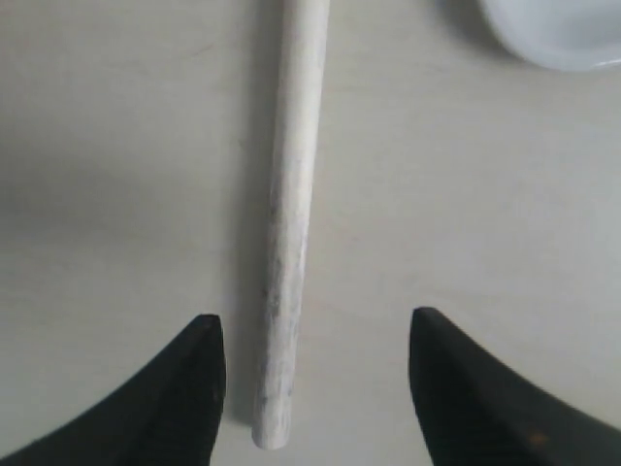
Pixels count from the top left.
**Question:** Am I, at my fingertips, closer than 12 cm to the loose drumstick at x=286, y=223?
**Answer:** yep

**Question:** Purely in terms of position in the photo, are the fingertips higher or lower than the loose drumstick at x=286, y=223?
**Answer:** lower

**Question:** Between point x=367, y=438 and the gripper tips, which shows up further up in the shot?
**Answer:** the gripper tips

